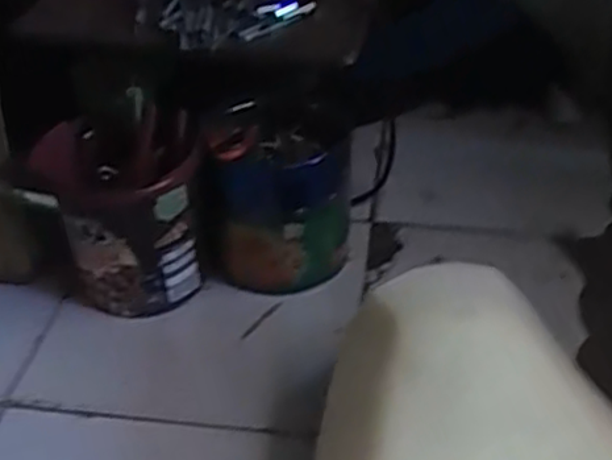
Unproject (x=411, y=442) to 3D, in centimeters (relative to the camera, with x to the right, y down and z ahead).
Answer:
(6.9, 13.8, 53.6)

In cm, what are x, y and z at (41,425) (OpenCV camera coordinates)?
(-22.5, 16.6, 70.6)

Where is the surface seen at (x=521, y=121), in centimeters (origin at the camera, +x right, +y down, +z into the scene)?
(28.7, -14.4, 107.2)

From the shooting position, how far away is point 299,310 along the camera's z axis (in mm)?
817

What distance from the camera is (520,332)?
591 millimetres

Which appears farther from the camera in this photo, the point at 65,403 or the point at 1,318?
the point at 1,318

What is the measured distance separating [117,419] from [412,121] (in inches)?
22.10

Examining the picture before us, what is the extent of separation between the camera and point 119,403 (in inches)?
28.72

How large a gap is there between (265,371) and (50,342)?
20.4 cm

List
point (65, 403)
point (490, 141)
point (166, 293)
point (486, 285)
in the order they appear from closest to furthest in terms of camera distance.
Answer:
1. point (486, 285)
2. point (65, 403)
3. point (166, 293)
4. point (490, 141)

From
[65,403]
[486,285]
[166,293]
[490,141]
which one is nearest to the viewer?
[486,285]

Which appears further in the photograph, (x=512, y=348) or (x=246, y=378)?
(x=246, y=378)

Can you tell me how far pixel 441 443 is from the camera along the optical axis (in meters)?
0.530

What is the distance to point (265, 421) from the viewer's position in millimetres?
713

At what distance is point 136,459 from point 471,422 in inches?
11.90

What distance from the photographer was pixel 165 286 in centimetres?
78.8

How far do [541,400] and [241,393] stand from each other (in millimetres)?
290

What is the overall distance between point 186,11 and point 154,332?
1.018ft

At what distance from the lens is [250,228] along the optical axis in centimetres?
78.1

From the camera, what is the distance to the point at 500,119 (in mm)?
1082

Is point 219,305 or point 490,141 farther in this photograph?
point 490,141

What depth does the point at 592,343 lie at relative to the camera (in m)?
0.775

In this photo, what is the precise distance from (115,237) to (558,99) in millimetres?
633
